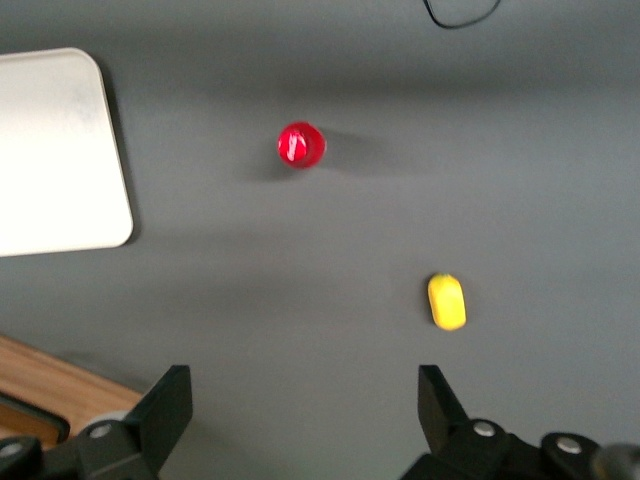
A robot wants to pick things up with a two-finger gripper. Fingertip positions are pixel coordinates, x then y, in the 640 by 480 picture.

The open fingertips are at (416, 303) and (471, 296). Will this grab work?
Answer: Yes

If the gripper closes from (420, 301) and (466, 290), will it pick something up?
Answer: Yes

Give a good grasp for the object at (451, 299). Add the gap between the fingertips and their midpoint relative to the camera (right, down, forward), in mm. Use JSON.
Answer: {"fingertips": [[421, 302], [465, 293]], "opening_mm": 64, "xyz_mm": [174, 84, 562]}

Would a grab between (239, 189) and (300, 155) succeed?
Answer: No

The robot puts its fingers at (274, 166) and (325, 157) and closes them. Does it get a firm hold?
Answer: Yes

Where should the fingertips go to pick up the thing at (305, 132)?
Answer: [[270, 145], [321, 144]]

